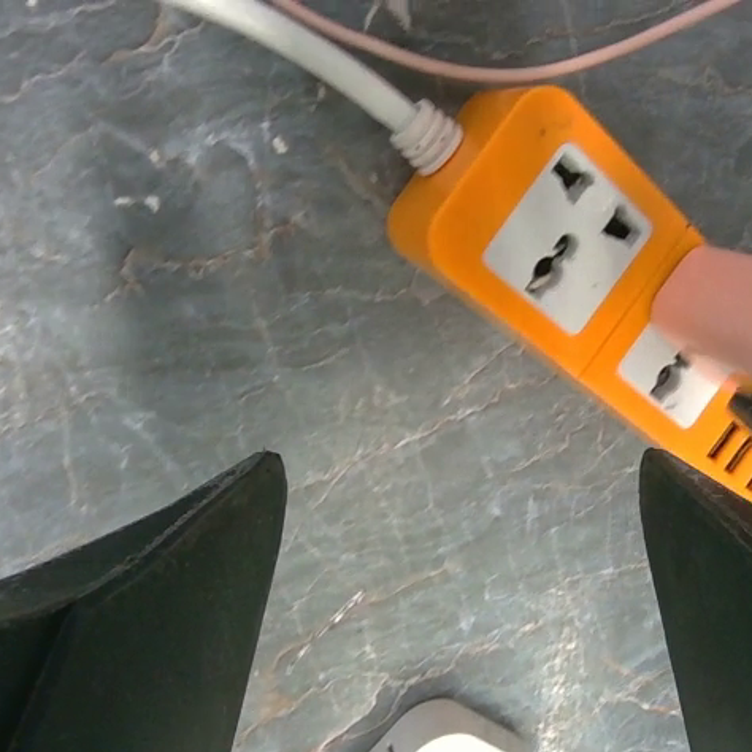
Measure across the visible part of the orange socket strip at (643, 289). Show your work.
Actual size ≈ 4.8 cm
Edge pixels: (576, 380), (691, 226)
Size in the image = √((691 - 576)² + (380 - 226)²) = 192 px
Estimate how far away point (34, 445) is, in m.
0.161
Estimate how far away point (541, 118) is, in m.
0.149
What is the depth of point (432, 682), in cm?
23.2
